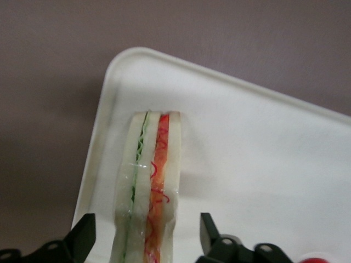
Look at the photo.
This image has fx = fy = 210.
Operator: For this image, determine the depth of pixel column 113, row 44. I need it in cm.
Robot: 20.6 centimetres
Operator: For this image, determine the depth of the beige tray at pixel column 246, row 152. I need it in cm.
Robot: 22.9 centimetres
Operator: For this image, determine the depth of pixel column 59, row 132. I need it in cm.
Robot: 22.6 centimetres
Operator: For this image, determine the depth of the sandwich at pixel column 151, row 164. I need it in cm.
Robot: 17.7 centimetres
